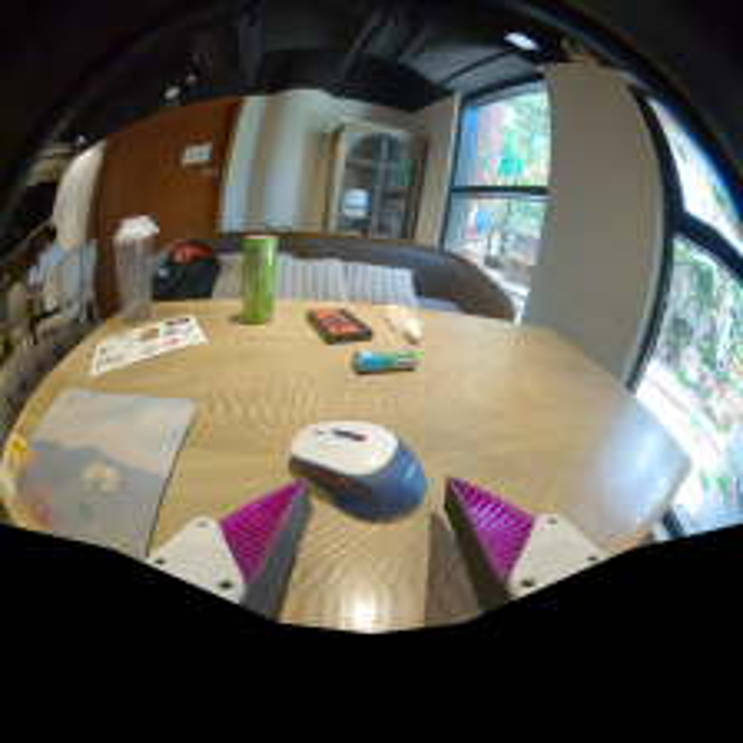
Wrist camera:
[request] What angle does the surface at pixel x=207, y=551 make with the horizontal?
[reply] 28 deg
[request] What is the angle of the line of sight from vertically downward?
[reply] 61 deg
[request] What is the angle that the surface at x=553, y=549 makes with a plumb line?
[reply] 60 deg
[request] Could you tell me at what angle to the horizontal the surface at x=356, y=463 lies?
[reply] 15 deg
